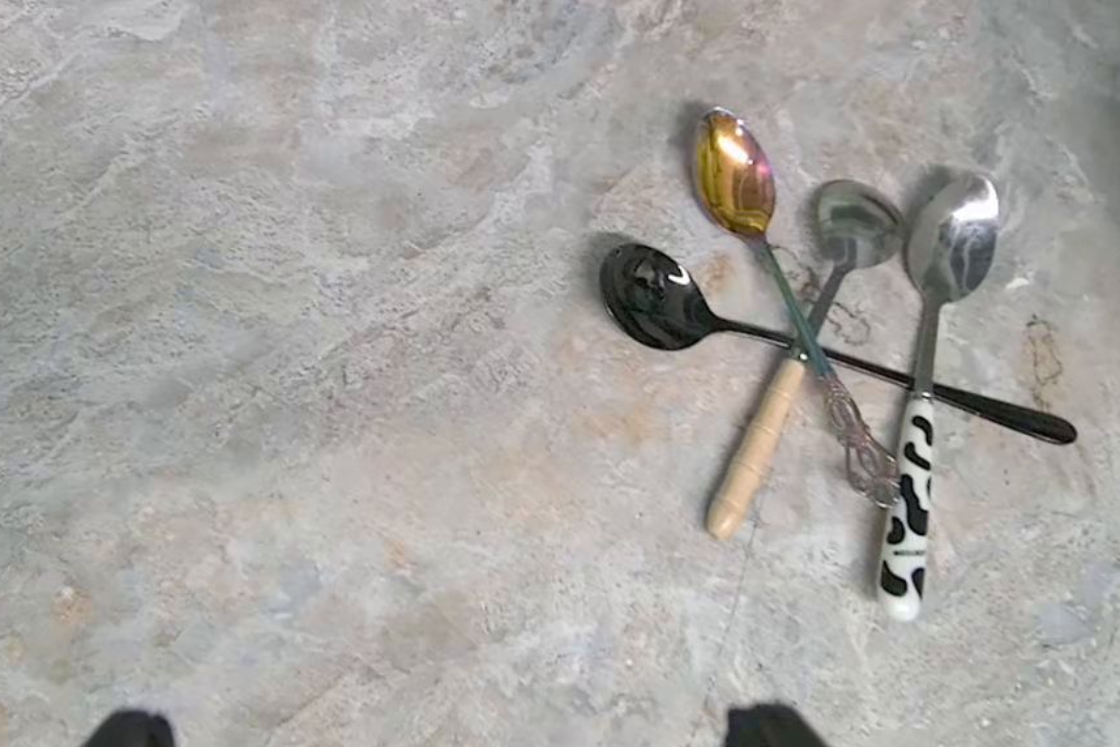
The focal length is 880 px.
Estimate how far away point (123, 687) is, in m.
0.302
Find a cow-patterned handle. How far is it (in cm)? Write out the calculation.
Pixel: (915, 485)
Edges: (897, 620), (923, 394)
Span in pixels = √((923 − 897)² + (620 − 394)²) = 227 px
Real span ≈ 8.6 cm
Distance = focal length × real span / span in pixels = 880 × 8.6 / 227 = 33.3 cm
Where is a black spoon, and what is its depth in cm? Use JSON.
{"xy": [654, 299], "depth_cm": 35.5}
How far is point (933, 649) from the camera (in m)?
0.330
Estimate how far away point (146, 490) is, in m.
0.324
